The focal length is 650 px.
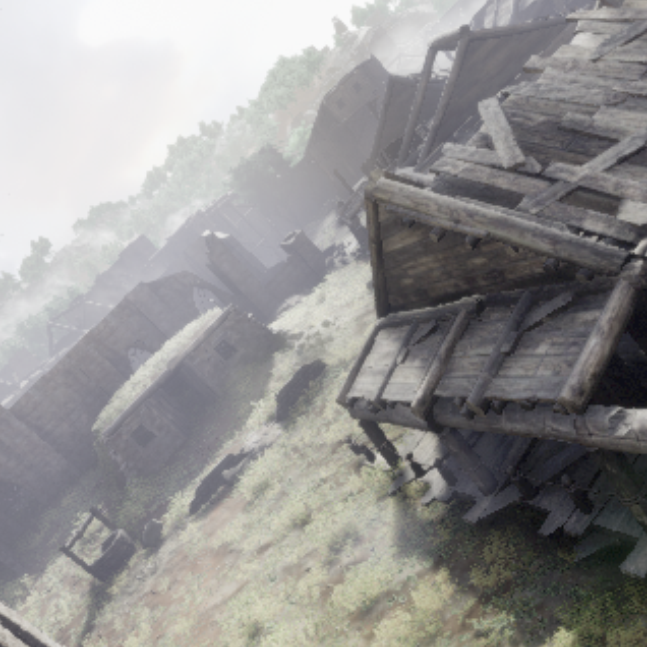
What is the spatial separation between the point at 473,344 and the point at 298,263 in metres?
30.8

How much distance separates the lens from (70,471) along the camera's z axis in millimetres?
34003

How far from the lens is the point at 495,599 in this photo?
1112 cm

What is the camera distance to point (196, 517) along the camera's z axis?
75.8 ft

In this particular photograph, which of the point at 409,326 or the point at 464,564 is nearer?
the point at 464,564

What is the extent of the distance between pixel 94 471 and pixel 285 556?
18631 mm

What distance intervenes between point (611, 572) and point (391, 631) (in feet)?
14.3

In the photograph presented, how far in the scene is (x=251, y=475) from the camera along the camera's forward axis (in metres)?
23.3

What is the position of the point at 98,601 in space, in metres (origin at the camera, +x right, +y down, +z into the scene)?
(-8.14, 10.10, 22.56)

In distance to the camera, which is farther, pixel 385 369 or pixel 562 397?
pixel 385 369

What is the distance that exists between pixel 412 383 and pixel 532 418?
405cm

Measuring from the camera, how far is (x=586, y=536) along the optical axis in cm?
1068

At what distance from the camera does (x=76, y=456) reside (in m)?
34.6

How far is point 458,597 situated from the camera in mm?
11864

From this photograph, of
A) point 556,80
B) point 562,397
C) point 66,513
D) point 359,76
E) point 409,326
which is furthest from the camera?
point 359,76

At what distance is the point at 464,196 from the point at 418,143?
20.8m

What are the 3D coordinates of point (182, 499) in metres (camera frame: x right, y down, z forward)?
(-5.38, 6.79, 24.26)

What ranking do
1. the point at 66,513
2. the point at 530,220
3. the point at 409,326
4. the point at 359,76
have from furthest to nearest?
the point at 359,76 → the point at 66,513 → the point at 409,326 → the point at 530,220

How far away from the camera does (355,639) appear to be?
12.7 meters

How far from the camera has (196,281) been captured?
1558 inches

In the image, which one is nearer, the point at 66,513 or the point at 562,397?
the point at 562,397

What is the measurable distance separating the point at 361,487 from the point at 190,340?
14.6 meters

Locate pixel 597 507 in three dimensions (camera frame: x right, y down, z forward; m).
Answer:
(4.80, 3.24, 10.89)
